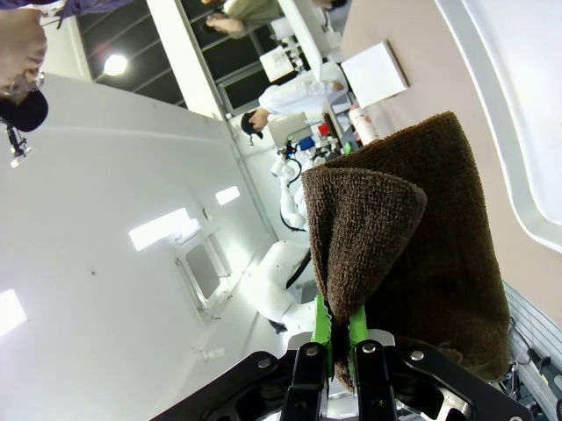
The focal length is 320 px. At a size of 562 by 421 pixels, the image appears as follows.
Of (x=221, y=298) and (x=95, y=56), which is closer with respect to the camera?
(x=221, y=298)

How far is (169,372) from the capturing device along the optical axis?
2136mm

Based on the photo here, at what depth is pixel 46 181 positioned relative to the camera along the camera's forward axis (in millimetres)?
1683

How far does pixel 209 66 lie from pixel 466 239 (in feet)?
23.068

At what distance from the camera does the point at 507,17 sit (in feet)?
0.632

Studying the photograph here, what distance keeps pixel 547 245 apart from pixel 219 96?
22.215 feet

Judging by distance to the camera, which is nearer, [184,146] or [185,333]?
[185,333]

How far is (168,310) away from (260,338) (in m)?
1.798

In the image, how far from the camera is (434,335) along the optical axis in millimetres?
131

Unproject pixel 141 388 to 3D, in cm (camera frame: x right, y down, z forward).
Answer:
(-90.1, 112.4, 181.1)

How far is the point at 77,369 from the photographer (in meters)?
1.416

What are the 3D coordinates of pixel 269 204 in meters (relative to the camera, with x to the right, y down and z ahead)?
(-0.147, -0.310, 6.408)

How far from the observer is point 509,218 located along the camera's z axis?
35.9cm

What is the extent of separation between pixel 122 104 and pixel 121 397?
2.683 metres

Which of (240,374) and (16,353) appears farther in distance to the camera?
(16,353)

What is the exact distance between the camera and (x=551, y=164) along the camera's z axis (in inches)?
9.03

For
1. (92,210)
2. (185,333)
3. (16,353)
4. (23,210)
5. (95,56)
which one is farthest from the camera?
(95,56)

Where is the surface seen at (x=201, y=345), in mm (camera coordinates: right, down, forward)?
(-675, 1126, 2687)

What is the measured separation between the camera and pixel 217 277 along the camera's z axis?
11.533 ft

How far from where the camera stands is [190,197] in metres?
3.639

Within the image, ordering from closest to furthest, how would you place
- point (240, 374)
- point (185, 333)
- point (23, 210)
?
1. point (240, 374)
2. point (23, 210)
3. point (185, 333)

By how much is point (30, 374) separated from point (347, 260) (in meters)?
1.773

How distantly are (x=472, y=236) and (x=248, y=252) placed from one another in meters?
4.738
